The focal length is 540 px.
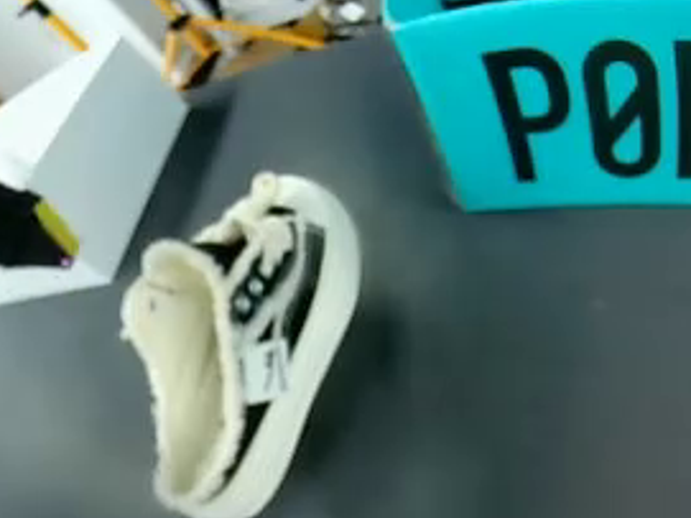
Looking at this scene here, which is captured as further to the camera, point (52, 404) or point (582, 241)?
point (52, 404)

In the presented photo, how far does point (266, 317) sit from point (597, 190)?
244 mm

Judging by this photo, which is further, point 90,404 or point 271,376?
point 90,404

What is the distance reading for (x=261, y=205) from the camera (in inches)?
14.62

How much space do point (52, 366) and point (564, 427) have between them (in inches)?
18.43

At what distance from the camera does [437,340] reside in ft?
1.119

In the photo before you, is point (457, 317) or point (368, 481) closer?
point (368, 481)

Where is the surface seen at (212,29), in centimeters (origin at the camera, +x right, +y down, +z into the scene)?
(-53.7, -112.0, 239.0)

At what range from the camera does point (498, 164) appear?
1.165 ft

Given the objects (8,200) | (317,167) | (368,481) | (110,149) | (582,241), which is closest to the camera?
(8,200)

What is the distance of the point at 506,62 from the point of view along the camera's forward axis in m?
0.291

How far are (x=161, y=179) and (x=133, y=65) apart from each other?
15.5cm

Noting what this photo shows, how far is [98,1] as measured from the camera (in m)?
1.957

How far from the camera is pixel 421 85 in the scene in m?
0.320

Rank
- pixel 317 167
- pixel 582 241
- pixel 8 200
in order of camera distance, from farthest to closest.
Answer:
1. pixel 317 167
2. pixel 582 241
3. pixel 8 200

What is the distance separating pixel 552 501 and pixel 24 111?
80.4cm

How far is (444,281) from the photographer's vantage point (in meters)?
0.367

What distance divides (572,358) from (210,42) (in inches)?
96.95

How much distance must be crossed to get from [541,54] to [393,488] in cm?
25.9

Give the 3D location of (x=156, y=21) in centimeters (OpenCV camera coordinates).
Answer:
(-74.5, -111.5, 220.1)

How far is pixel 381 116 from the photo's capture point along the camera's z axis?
1.665 feet

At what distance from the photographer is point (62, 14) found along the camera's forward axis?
1969 millimetres

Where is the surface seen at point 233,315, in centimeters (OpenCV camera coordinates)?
(-6.4, 3.2, 30.0)
